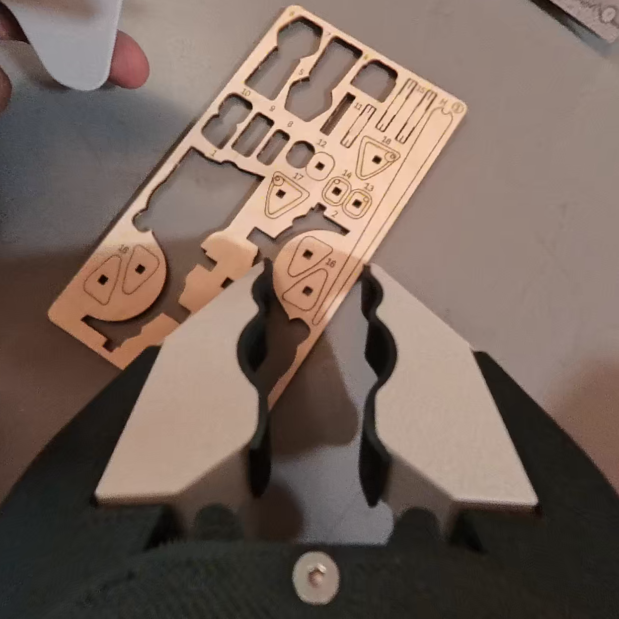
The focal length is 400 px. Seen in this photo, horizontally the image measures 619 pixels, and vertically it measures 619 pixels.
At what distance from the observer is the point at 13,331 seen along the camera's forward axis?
0.508 feet

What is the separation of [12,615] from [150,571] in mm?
18

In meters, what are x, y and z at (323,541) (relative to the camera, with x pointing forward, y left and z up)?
(0.143, -0.005, -0.082)

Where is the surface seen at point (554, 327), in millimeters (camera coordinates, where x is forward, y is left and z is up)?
(151, -94, -7)

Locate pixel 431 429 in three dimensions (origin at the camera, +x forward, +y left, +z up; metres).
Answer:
(0.074, -0.023, -0.022)

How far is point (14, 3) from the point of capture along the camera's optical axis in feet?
0.421

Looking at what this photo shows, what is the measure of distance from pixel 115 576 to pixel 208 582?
0.46 inches

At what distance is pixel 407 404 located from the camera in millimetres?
79

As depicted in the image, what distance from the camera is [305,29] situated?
0.176 meters

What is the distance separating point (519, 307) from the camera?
0.153m

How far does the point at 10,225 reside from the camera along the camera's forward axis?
162 millimetres

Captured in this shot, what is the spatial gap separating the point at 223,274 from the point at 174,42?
0.357 feet

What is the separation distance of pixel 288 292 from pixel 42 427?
10.2 centimetres

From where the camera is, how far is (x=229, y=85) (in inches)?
6.63

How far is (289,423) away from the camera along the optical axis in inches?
5.81

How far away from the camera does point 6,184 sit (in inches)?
6.50

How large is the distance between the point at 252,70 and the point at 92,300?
116mm
